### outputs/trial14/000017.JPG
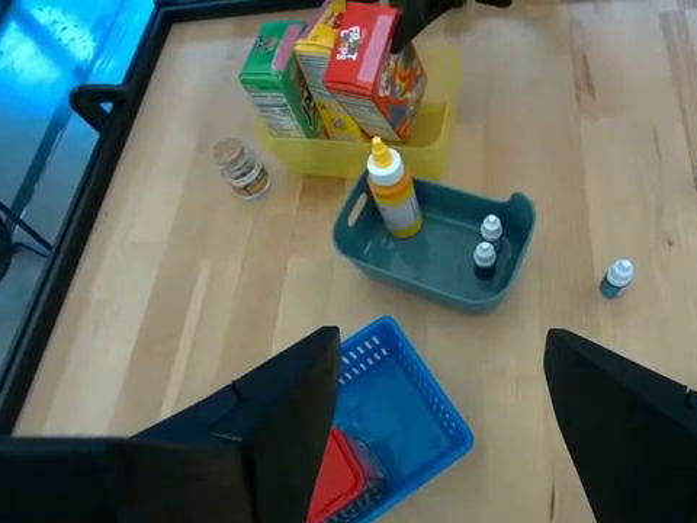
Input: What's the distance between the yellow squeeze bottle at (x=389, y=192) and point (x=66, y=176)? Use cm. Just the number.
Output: 195.5
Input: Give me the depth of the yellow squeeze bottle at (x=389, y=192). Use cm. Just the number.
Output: 37.9
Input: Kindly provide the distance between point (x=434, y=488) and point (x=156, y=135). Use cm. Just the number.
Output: 50.4
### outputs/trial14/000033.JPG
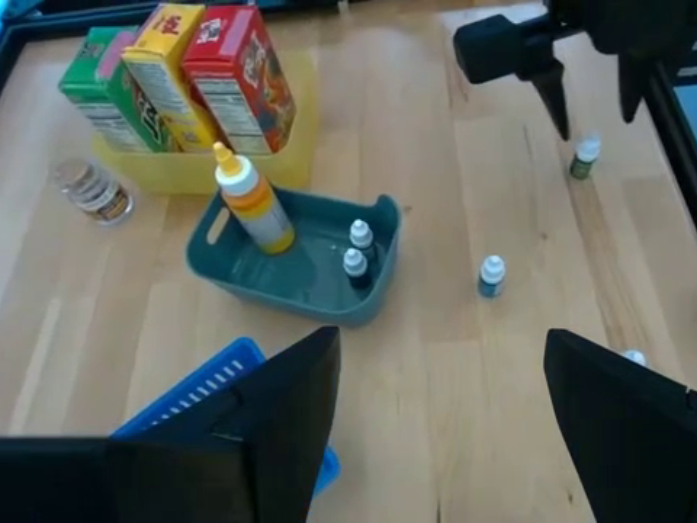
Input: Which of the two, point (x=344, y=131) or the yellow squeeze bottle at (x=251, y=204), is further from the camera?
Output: point (x=344, y=131)
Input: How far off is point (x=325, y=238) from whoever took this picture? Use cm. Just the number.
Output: 42.1
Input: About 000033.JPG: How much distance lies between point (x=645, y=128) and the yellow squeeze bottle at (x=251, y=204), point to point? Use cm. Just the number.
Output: 36.7
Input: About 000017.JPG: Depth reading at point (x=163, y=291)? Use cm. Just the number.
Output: 49.3
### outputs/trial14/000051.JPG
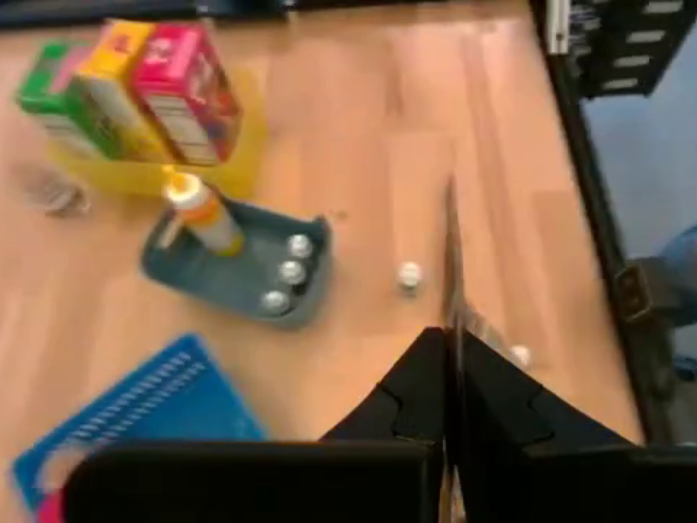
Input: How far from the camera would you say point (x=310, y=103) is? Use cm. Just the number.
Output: 54.9
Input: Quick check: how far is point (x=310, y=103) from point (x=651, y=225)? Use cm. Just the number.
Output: 117.3
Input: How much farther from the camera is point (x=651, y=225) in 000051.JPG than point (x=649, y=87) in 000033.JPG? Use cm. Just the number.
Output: 83.6
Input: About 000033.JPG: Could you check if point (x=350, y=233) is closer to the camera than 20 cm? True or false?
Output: false
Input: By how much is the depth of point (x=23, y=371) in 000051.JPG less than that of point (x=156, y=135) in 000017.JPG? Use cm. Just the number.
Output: 14.2
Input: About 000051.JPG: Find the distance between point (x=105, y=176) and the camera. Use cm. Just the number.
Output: 48.6
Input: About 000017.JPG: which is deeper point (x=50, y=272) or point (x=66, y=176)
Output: point (x=66, y=176)
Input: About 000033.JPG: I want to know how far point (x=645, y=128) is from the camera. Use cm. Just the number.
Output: 41.7
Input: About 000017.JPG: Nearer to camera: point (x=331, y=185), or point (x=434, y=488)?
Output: point (x=434, y=488)
